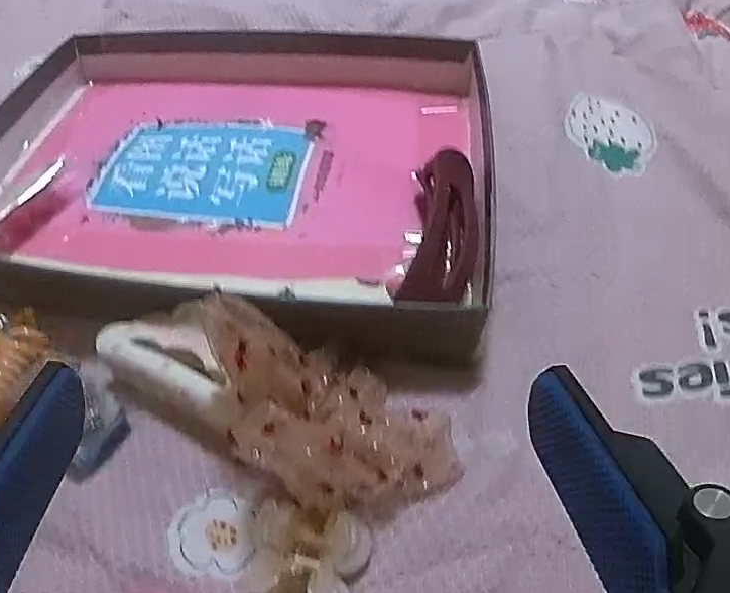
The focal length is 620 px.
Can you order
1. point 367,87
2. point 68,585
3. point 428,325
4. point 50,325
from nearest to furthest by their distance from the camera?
point 68,585 → point 428,325 → point 50,325 → point 367,87

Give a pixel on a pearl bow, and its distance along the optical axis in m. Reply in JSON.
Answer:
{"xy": [306, 566], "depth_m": 0.184}

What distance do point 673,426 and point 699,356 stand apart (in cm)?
4.1

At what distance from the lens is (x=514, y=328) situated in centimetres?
27.2

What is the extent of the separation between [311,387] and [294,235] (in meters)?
0.107

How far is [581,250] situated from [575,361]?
6.6cm

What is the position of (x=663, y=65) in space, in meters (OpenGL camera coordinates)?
(0.229, 0.164, -0.403)

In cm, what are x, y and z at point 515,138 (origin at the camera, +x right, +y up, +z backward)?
(9.1, 9.2, -35.4)

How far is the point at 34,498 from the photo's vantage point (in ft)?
0.291

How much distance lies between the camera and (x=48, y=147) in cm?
36.6

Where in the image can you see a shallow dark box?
(202, 295)

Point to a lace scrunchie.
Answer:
[333, 424]

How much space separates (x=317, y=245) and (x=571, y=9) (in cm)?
34.9

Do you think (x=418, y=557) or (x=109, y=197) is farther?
(x=109, y=197)

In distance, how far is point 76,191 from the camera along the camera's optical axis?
13.17 inches

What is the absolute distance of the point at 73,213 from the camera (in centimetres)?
32.3

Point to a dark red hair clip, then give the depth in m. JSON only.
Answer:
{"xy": [445, 219], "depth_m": 0.288}

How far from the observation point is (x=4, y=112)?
0.343 meters

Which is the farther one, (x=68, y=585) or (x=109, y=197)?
(x=109, y=197)

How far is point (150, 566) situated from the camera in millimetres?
198

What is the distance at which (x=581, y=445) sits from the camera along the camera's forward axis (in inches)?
3.77
